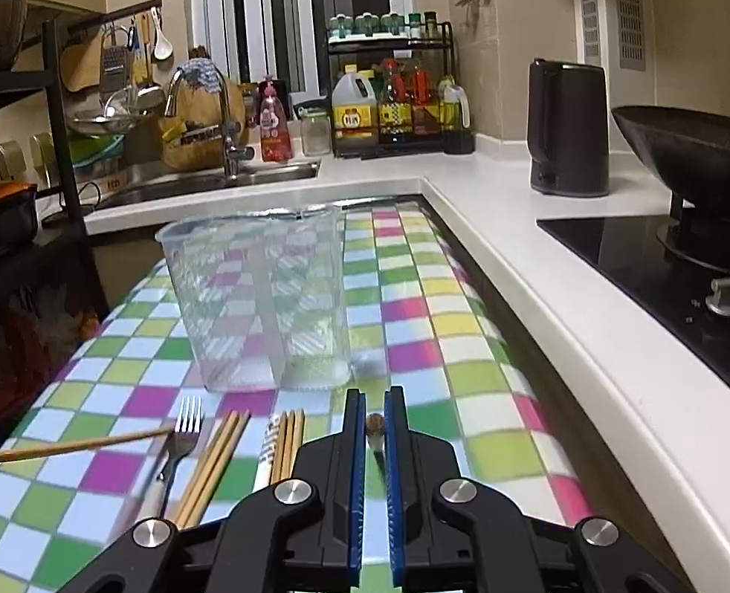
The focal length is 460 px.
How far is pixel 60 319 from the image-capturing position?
38.75 inches

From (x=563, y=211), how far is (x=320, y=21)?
119.2 cm

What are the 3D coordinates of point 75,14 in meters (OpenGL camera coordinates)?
(-0.980, 0.944, -1.083)

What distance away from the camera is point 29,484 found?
0.283 metres

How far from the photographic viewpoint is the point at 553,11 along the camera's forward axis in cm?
90.1

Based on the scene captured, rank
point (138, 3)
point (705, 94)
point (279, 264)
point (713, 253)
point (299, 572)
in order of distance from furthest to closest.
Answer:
point (138, 3)
point (705, 94)
point (713, 253)
point (279, 264)
point (299, 572)

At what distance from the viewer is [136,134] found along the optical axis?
4.467ft

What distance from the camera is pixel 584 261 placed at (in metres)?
0.481

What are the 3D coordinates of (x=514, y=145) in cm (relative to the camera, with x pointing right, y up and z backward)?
(37.0, 37.6, -105.0)

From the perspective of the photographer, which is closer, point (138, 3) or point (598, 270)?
point (598, 270)

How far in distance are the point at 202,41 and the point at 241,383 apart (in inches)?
57.81

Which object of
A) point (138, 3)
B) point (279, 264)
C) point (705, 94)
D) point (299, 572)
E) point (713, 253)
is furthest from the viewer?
point (138, 3)

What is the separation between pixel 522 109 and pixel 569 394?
86.2 centimetres

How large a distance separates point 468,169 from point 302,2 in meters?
0.937

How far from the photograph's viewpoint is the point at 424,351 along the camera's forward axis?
43.6 cm

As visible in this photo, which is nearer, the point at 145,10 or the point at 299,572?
the point at 299,572

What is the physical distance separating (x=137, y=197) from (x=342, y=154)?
25.39 inches

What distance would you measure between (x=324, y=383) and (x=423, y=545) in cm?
34.6

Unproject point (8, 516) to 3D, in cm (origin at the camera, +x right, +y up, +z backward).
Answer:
(-28.5, -17.6, -24.8)

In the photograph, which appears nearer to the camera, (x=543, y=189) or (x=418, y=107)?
(x=543, y=189)

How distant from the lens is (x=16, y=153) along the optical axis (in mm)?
1034

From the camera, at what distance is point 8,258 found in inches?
28.97

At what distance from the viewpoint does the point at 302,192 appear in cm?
96.6
